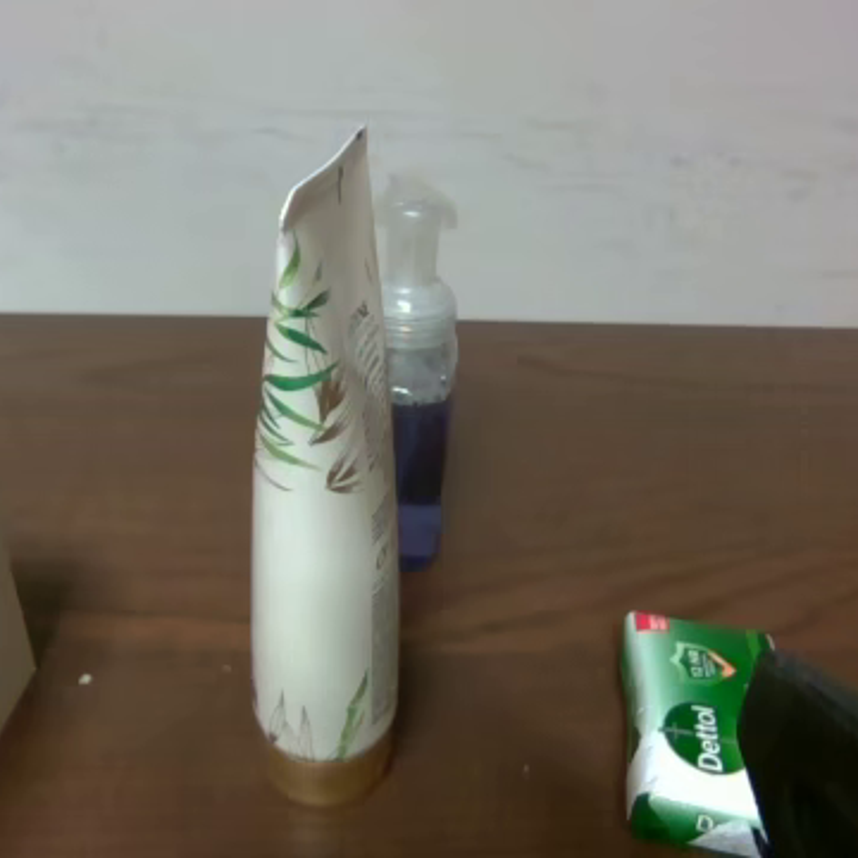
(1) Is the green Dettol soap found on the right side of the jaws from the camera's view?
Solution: yes
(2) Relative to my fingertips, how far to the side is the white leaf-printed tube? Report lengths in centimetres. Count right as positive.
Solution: -0.9
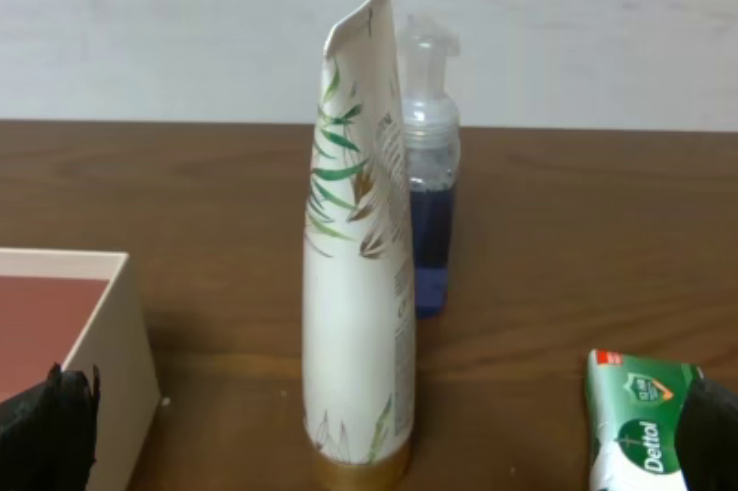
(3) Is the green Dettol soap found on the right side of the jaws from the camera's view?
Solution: yes
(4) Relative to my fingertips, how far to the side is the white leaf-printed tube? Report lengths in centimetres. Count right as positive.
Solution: -0.9
